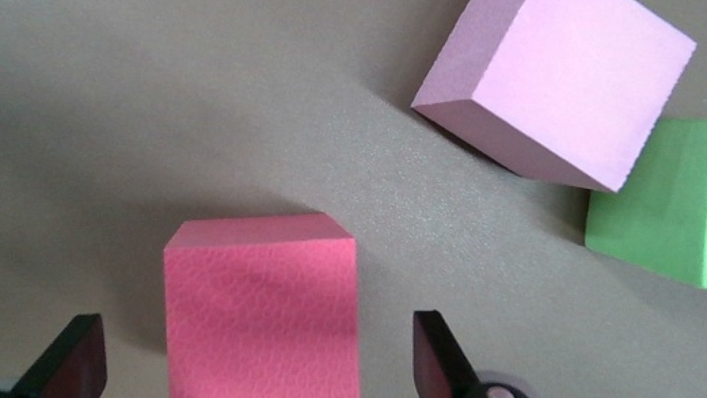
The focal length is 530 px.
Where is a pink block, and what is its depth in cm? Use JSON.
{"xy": [557, 65], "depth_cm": 17.3}
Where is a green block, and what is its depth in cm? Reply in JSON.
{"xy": [672, 207], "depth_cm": 19.1}
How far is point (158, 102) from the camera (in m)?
0.218
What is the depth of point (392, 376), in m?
0.227
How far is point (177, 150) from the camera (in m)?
0.219
